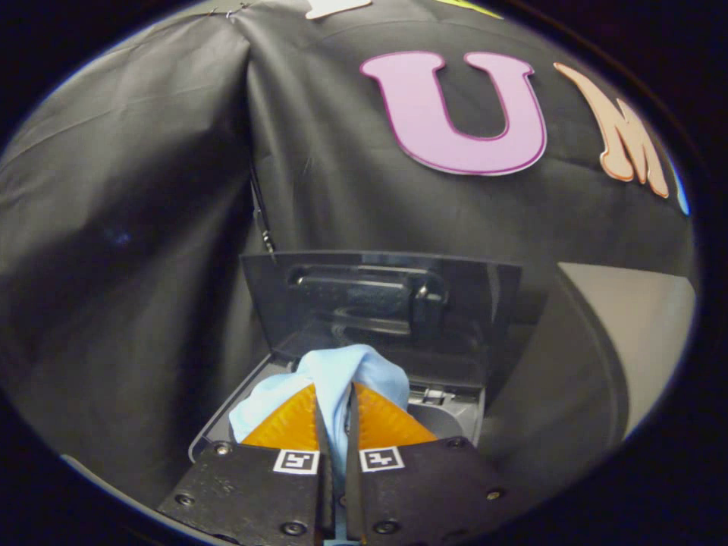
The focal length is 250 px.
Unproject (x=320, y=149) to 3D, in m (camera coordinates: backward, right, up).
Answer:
(-0.405, -0.075, 0.264)

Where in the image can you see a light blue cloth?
[334, 372]

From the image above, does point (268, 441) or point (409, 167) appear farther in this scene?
point (409, 167)

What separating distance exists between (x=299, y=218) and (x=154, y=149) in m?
0.316

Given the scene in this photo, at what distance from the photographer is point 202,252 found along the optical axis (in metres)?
0.368

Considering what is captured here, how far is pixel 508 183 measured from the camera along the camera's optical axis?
33.6 cm

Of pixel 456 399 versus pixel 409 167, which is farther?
pixel 409 167

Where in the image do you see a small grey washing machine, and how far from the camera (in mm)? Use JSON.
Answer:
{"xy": [456, 425], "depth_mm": 227}

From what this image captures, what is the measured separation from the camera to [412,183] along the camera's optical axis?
1.330ft

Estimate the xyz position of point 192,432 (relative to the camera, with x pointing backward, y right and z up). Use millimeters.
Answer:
(-311, -341, -375)

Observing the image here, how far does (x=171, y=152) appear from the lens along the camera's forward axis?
26.5cm

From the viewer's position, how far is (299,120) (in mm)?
372

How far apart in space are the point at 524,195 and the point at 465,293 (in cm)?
26.2

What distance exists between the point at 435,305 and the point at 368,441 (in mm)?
188

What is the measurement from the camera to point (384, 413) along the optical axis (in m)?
0.096

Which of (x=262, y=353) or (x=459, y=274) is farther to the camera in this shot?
(x=262, y=353)

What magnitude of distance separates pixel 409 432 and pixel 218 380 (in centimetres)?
47.0

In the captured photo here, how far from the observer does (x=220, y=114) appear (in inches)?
12.15

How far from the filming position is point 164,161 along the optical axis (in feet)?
0.862
